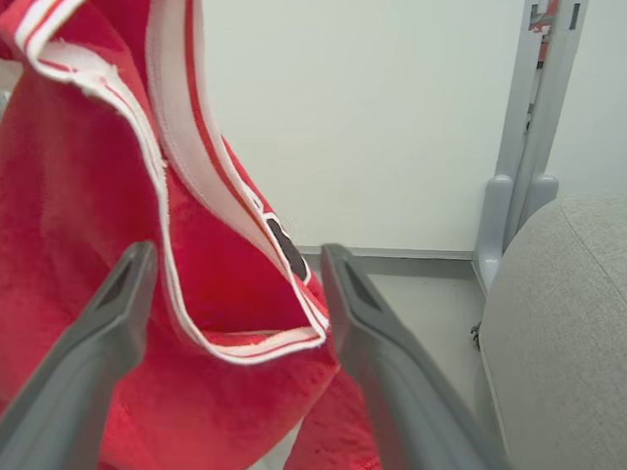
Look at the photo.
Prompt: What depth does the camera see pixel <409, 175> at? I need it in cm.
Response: Roughly 78.4 cm.

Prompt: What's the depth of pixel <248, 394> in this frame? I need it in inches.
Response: I'd estimate 6.5 in.

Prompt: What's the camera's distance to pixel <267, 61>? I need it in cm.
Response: I'd say 69.4 cm.

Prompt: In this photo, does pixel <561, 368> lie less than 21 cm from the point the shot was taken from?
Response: no

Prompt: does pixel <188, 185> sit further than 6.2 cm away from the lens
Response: yes

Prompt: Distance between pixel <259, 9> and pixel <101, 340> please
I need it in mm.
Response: That's roughly 697 mm.

